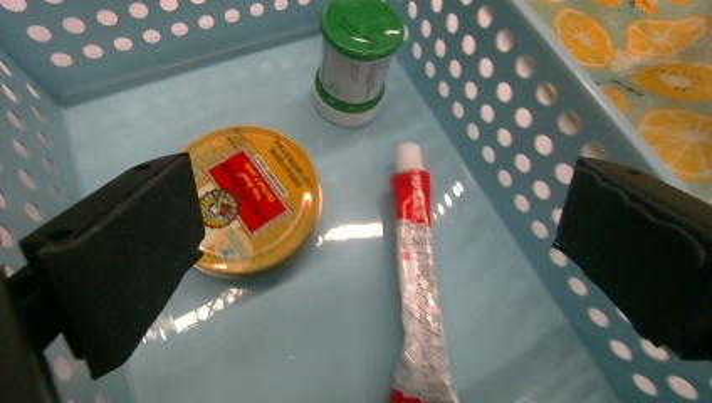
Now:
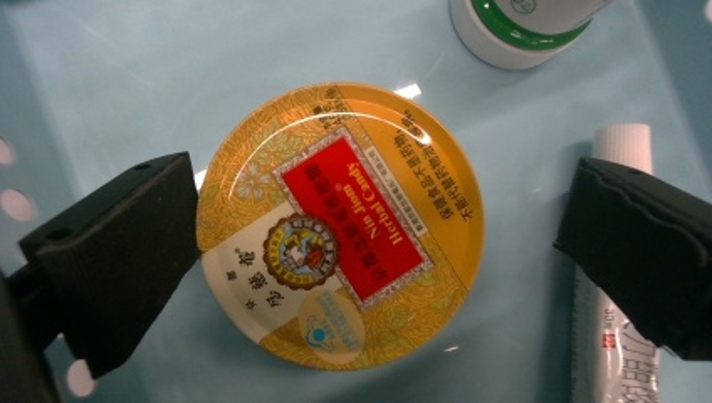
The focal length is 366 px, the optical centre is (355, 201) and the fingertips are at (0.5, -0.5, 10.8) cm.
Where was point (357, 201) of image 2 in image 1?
[249, 181]
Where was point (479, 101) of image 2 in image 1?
[332, 143]
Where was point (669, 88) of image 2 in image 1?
[443, 133]
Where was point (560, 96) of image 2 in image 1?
[381, 139]
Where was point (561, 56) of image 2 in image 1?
[379, 119]
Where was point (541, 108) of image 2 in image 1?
[371, 145]
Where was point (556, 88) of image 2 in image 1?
[378, 135]
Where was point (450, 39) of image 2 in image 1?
[314, 113]
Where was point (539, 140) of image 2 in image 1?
[370, 162]
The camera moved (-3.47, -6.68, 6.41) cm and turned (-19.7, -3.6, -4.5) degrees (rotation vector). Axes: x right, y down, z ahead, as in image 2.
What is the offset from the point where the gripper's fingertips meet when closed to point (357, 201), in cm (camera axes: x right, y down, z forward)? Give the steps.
In image 1: (249, 181)
Lens distortion: small
Without the rotation = (249, 181) rotated by (19.7, 3.6, 4.5) degrees = (273, 40)
Shift in y = 40 - 201 = -161 px
Pixels from centre = 40 - 201 = -161 px
Depth = (focal length · move down - pixels from centre · move ahead) / shift = (366 · (-6.68) - (-161) · 6.41) / (-161) = (-2444.88 - (-1032.01)) / (-161) = -1412.87 / (-161) = 8.8 cm
Right of the camera = (x - centre x) · depth / focal length = (357 - 355) · 8.8 / 366 = 0.0 cm
Down from the camera = (y - centre y) · depth / focal length = (201 - 201) · 8.8 / 366 = 0.0 cm
From the fingertips = (right, down, depth) - fingertips = (0.0, 0.0, 8.8) - (0.5, -0.5, 10.8) = (-0.5, 0.5, -2.0) cm
Between the fingers? yes
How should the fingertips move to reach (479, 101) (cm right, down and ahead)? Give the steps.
In image 1: (332, 143)
Lens distortion: small
Without the rotation = (332, 143) rotated by (19.7, 3.6, 4.5) degrees = (364, 0)
Shift in x = 364 - 479 = -115 px
Pixels from centre = 364 - 355 = 9 px
Depth = (focal length · move right - pixels from centre · move ahead) / shift = (366 · (-3.47) - 9 · 6.41) / (-115) = (-1270.02 - 57.69) / (-115) = -1327.71 / (-115) = 11.5 cm
Right of the camera = (x - centre x) · depth / focal length = (479 - 355) · 11.5 / 366 = 3.9 cm
Down from the camera = (y - centre y) · depth / focal length = (101 - 201) · 11.5 / 366 = -3.1 cm
From the fingertips = (right, down, depth) - fingertips = (3.9, -3.1, 11.5) - (0.5, -0.5, 10.8) = (3.4, -2.6, 0.7) cm
Between the fingers? no
